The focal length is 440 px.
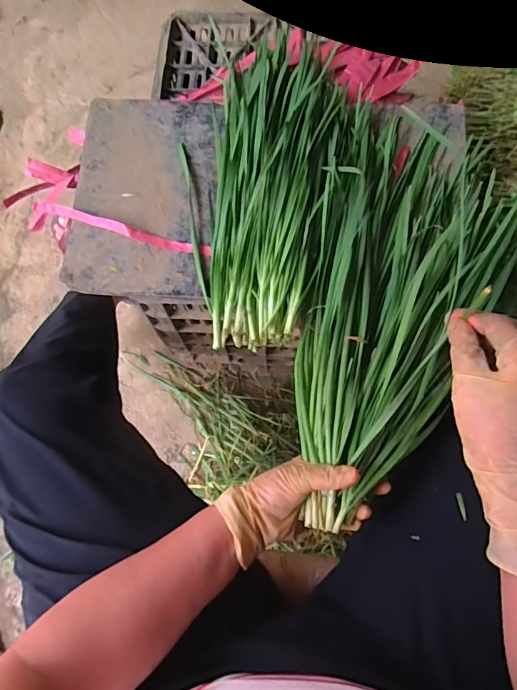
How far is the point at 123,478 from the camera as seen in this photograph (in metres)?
0.426

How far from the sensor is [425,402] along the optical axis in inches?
16.30

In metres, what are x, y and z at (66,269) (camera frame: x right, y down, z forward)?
(-0.216, -0.085, 0.496)

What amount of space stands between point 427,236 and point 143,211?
32.3cm

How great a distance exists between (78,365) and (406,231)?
0.386 metres

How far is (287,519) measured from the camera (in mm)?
392

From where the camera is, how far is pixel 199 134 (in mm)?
539

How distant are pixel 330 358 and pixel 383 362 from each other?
0.051 m

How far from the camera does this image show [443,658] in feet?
1.114

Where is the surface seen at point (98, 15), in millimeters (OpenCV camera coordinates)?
(-383, -788, 1056)

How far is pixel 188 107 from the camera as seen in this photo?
0.548m

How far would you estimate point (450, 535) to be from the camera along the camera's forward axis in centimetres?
38.9

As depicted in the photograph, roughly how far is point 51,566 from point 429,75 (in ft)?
3.630

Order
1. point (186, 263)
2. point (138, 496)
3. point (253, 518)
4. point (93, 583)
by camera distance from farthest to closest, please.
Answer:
point (186, 263) → point (138, 496) → point (253, 518) → point (93, 583)

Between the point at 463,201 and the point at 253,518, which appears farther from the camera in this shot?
the point at 463,201

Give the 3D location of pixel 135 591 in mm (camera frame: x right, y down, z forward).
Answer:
(-91, 183, 328)

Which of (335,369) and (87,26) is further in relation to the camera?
(87,26)

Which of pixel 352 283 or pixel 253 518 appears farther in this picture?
pixel 352 283

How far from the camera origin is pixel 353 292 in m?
0.449

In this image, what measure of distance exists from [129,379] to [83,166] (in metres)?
0.366

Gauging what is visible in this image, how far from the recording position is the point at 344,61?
0.585 m

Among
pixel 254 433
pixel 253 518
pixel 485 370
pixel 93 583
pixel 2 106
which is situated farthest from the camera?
pixel 2 106

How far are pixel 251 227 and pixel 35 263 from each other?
0.584 metres
